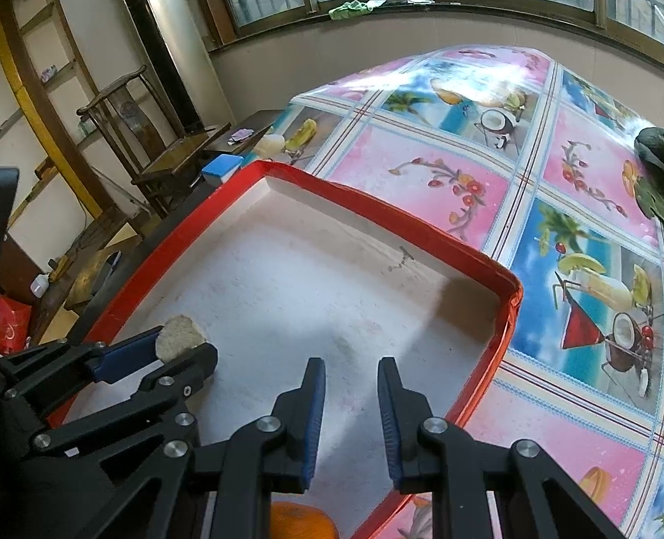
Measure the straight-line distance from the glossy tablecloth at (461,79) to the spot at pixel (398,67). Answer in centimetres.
6.5
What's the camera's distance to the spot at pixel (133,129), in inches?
43.9
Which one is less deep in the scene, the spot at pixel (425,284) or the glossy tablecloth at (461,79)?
spot at pixel (425,284)
